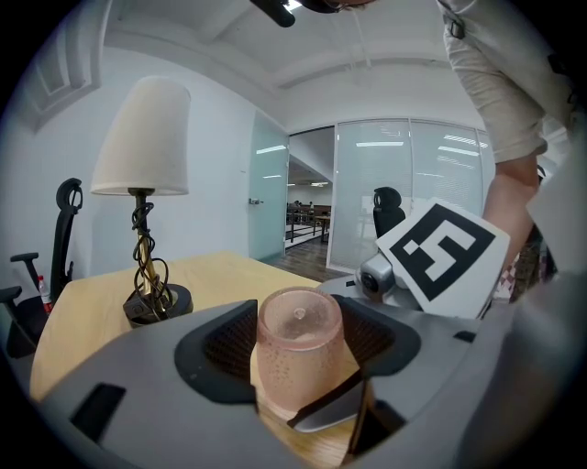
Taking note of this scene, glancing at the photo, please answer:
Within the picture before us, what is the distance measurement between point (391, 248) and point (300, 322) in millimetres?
85

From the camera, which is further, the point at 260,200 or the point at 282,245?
the point at 282,245

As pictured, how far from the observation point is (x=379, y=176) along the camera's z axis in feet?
5.498

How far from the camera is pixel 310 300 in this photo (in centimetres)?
8.3

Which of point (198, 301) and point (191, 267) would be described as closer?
point (198, 301)

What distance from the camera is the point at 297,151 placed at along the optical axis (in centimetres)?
287.2

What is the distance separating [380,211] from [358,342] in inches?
46.81

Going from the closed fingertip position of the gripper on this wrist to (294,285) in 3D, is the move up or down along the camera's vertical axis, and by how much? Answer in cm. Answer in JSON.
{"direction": "down", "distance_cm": 8.2}

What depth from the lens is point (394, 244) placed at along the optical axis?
0.094 m

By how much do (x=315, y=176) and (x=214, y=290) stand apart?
4.259m

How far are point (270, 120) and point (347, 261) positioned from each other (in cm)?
259.7

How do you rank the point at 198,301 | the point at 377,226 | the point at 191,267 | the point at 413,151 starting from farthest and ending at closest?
1. the point at 413,151
2. the point at 377,226
3. the point at 191,267
4. the point at 198,301

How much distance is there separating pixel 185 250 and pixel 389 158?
273.7 cm

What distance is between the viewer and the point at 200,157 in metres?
1.181

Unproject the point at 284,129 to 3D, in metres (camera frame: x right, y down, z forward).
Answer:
(-0.202, -1.903, 2.160)

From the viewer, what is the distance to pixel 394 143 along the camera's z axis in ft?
4.844

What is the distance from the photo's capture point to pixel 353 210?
193.5cm

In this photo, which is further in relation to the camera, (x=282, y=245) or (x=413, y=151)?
(x=282, y=245)

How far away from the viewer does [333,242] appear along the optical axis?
216.6 centimetres

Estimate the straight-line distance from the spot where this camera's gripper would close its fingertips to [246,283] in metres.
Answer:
0.272

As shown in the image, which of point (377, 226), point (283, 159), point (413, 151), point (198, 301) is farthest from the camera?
point (283, 159)

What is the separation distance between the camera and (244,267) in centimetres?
42.2

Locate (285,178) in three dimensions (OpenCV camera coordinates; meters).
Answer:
(-0.186, -1.021, 2.410)

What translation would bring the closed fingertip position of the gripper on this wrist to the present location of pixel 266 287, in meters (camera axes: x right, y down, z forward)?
(-0.081, 0.079, 0.217)

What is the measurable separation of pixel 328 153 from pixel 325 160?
343mm

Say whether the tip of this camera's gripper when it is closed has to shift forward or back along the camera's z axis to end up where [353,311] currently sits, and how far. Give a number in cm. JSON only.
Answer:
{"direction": "back", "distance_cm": 3.7}

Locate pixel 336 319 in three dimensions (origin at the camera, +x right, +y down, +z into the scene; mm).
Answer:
(25, 52, 75)
